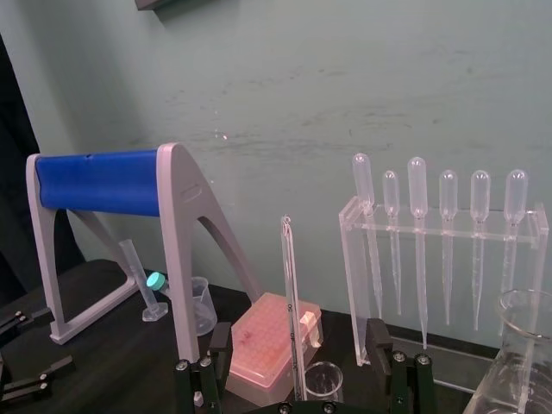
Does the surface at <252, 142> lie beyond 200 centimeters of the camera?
No.
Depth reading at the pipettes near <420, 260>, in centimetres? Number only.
31.9
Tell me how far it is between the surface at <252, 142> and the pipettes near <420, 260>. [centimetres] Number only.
50.6
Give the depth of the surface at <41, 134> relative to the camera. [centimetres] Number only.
122.0
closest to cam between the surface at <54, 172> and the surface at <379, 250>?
surface at <54, 172>
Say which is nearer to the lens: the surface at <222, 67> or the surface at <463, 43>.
surface at <463, 43>
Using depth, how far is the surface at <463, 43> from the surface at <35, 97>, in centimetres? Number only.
126.8
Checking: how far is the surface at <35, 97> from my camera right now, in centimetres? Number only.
112.8
